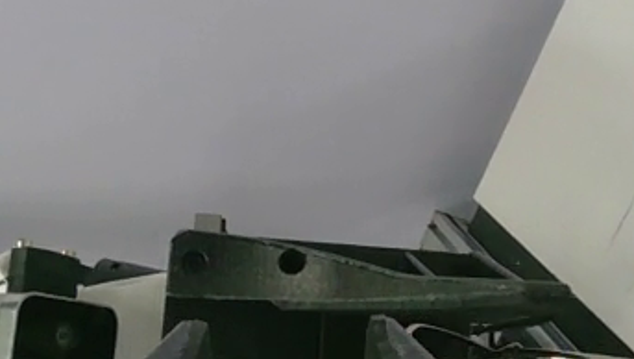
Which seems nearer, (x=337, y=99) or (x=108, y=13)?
(x=108, y=13)

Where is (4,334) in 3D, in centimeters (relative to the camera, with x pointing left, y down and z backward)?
(9.7, 4.8, -24.2)

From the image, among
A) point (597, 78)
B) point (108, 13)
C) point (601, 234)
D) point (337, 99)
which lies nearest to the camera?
point (601, 234)

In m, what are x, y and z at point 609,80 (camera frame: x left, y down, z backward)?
(-0.214, -0.072, -0.598)

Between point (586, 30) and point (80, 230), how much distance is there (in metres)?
0.48

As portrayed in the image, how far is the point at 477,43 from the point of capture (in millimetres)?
751

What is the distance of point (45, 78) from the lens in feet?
2.30

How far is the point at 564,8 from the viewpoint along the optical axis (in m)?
0.69

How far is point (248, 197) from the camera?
774 millimetres

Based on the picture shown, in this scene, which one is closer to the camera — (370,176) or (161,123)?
(161,123)

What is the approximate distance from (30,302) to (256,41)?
499 mm

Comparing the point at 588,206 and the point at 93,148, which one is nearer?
the point at 588,206

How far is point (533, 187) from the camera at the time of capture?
64.9 centimetres

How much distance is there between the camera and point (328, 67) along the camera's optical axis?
0.74 metres

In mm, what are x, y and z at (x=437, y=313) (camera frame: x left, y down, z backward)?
(-32, 36, -210)

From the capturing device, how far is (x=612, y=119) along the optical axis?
22.82 inches

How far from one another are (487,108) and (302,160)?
0.604ft

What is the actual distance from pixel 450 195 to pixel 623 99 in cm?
25.8

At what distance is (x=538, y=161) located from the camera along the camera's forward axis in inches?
25.71

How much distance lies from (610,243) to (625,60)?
0.456 feet

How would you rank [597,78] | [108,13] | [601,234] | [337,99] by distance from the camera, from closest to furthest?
[601,234]
[597,78]
[108,13]
[337,99]

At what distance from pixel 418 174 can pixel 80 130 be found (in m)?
0.33

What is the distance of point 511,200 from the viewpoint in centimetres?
67.5
